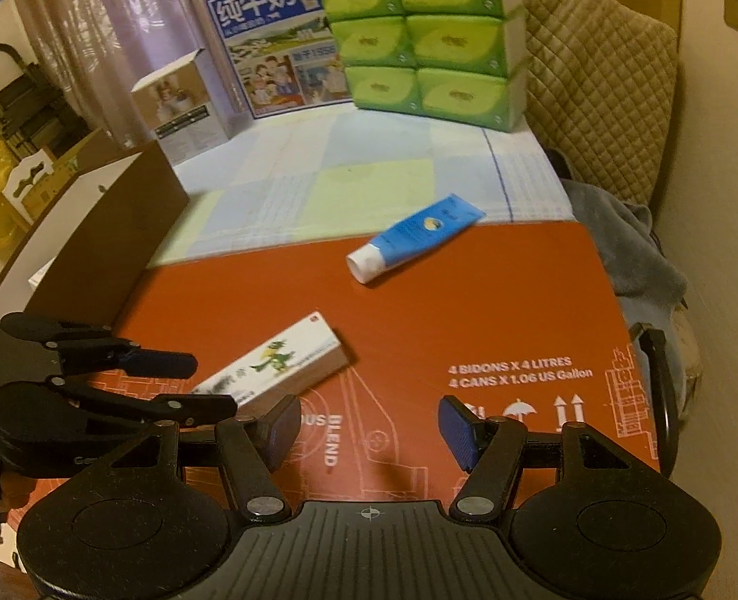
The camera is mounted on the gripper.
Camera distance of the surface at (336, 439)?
23.6 centimetres
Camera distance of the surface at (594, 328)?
24.2 centimetres
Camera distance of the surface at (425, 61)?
40.2 centimetres
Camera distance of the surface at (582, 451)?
7.4 centimetres
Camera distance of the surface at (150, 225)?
41.7 centimetres
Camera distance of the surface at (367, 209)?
37.8 centimetres
